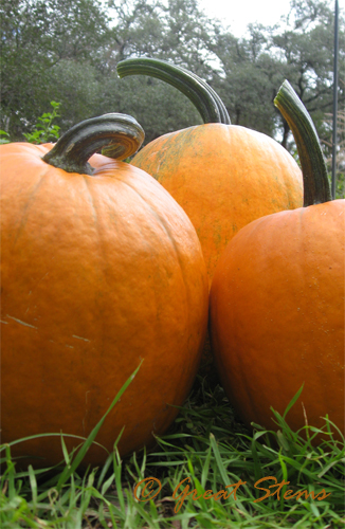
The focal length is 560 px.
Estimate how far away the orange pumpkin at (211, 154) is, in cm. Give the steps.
Edges: (131, 58), (248, 223)
Physical span ≈ 25.3 cm
Apparent span = √((248 - 131)² + (223 - 58)²) = 202 px
Distance from the camera = focal length × physical span / apparent span = 560 × 25.3 / 202 = 70.1 cm
